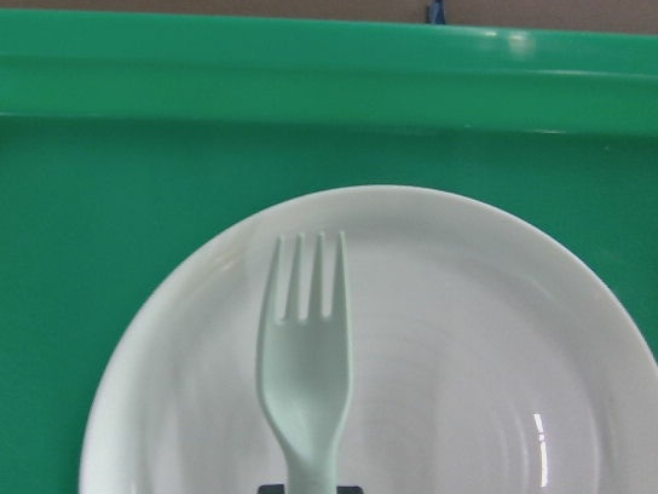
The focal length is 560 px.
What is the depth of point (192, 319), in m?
0.178
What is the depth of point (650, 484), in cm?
18.2
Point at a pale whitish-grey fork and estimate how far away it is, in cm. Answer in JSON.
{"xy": [302, 348], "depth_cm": 15.9}
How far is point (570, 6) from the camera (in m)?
0.203
